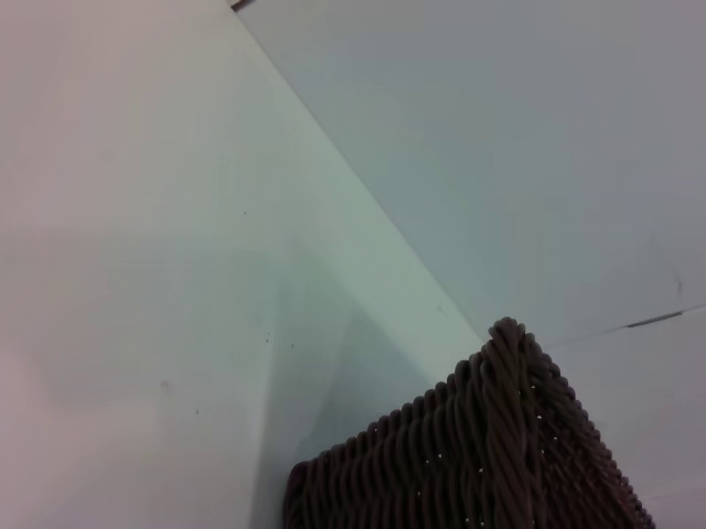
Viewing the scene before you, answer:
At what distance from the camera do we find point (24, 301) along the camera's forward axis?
186 millimetres

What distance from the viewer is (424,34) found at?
391mm

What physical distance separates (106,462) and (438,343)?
349mm

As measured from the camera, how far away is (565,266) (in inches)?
22.24

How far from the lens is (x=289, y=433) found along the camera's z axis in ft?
0.916

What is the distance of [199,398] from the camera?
0.773 ft

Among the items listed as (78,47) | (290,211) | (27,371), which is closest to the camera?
(27,371)

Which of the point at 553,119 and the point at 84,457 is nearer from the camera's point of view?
the point at 84,457

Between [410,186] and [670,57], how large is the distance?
0.594 ft

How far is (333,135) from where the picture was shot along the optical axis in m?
0.447

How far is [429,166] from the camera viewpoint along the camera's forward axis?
473mm

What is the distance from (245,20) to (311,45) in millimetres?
40

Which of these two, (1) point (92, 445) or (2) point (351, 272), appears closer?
(1) point (92, 445)

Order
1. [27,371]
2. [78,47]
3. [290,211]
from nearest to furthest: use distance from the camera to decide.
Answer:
[27,371] < [78,47] < [290,211]

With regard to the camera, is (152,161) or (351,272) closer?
(152,161)

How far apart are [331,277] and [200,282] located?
0.398 feet

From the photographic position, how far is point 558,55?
15.95 inches

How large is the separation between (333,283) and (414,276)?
0.530ft

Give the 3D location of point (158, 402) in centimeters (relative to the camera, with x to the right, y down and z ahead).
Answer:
(-6.0, 4.4, 21.7)

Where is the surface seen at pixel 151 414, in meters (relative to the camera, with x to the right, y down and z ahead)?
(-0.061, 0.046, 0.213)

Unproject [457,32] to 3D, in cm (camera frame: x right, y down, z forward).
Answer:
(6.4, -13.6, 39.1)

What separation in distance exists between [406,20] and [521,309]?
0.310 metres

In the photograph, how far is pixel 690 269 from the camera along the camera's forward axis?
568 mm
